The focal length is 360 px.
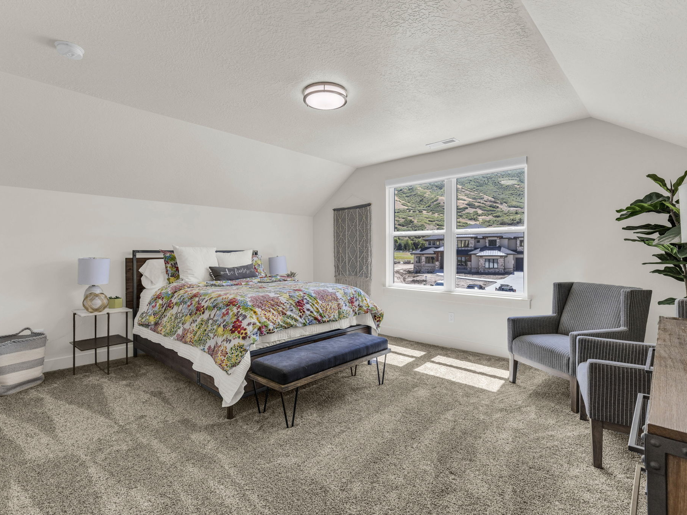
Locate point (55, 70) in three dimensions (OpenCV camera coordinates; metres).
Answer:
(-1.99, -1.29, 2.48)

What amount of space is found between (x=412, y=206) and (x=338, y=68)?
2.73 m

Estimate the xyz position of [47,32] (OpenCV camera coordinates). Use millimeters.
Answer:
(-1656, -1262, 2006)

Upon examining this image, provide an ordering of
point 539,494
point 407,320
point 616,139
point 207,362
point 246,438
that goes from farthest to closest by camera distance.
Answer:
1. point 407,320
2. point 616,139
3. point 207,362
4. point 246,438
5. point 539,494

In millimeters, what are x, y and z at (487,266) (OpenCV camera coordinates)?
(1716, 108, 4315)

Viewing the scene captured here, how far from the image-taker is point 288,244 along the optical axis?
580cm

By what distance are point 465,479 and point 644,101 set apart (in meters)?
2.64

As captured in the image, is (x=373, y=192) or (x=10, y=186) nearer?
(x=10, y=186)

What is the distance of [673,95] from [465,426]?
2.40m

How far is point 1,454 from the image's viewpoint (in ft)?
6.82

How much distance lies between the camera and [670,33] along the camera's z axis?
62.8 inches

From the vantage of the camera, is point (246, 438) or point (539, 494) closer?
point (539, 494)

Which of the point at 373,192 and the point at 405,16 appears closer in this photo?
the point at 405,16

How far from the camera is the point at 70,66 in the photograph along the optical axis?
241cm

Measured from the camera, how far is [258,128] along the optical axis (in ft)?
12.2

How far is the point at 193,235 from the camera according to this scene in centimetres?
468

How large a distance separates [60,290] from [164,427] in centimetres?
223

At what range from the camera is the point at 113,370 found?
360cm

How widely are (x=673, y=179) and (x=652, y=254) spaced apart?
0.64 meters

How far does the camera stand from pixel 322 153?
4654 mm

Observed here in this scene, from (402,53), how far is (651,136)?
2.44 m

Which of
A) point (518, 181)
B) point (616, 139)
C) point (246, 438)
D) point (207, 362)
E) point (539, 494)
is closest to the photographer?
point (539, 494)

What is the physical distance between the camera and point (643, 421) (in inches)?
47.5
